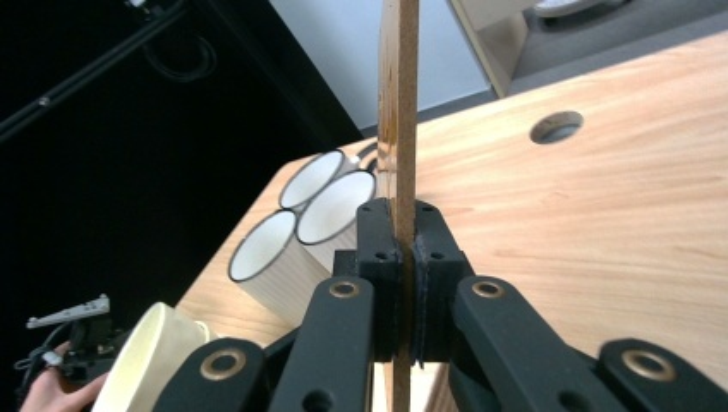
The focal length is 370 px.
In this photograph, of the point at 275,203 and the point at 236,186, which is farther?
the point at 236,186

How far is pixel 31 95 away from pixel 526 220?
58.23 inches

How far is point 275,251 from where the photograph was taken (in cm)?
39.6

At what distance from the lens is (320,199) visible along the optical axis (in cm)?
35.7

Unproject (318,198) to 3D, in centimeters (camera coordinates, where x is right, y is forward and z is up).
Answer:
(-4.2, 35.7, 0.7)

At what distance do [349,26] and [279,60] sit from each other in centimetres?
34.4

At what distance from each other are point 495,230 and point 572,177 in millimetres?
78

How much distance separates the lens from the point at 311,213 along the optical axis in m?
0.35

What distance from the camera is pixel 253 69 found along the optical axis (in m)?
1.59

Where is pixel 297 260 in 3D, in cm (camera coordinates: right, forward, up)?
(-5.7, 33.1, -4.8)

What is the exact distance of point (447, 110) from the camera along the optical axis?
5.737 ft

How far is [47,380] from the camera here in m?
0.40

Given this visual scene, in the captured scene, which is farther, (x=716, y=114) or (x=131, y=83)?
(x=131, y=83)

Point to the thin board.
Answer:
(397,103)

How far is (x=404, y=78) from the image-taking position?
0.08 metres

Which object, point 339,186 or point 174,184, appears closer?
point 339,186

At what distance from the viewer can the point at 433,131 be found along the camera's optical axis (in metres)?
0.51

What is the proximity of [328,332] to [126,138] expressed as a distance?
1.56 meters
